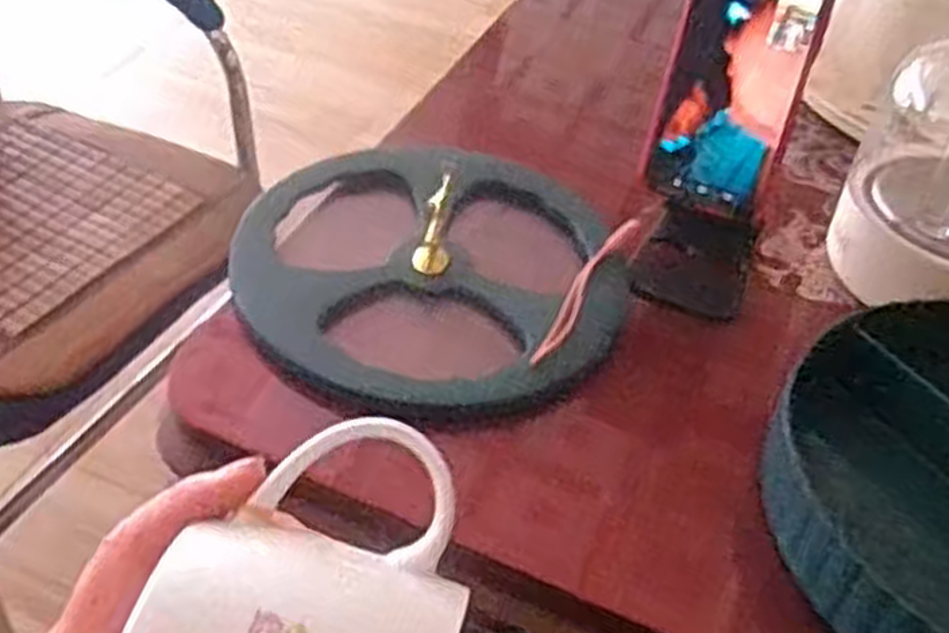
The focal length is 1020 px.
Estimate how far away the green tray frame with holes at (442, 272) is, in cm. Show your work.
Edge pixels: (229, 282), (629, 284)
Physical size ≈ 24.7 cm
Size in pixels = √((629 - 229)² + (284 - 282)²) = 400 px
Depth = focal length × physical size / size in pixels = 1020 × 24.7 / 400 = 63.0 cm
